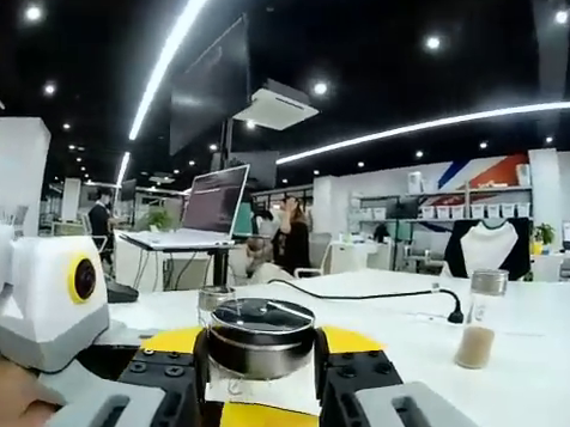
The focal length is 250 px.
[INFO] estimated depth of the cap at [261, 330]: 0.3 ft
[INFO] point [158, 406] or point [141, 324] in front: point [158, 406]
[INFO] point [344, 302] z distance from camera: 1.9 ft
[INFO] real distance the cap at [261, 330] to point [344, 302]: 1.7 ft
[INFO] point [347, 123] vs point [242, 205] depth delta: 7.4 ft
